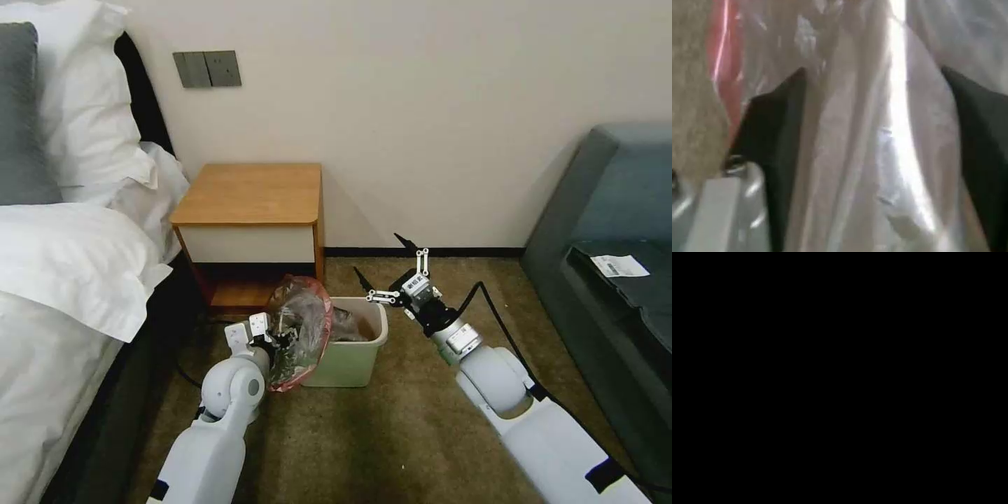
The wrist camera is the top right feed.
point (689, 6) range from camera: 0.360 meters
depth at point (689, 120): 0.336 meters
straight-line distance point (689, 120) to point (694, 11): 0.091 meters
